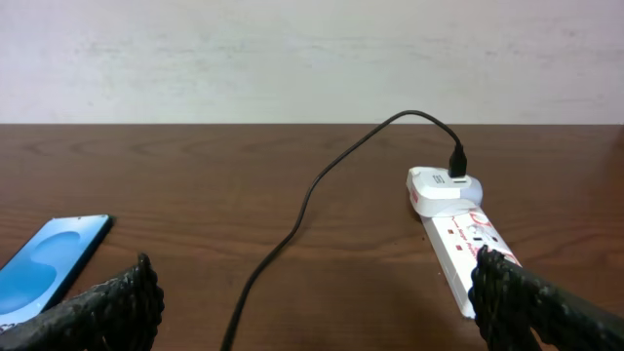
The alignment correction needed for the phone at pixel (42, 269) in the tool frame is 10.2 inches to the left and 5.5 inches down.
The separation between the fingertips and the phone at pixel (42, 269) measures 13.3 inches.
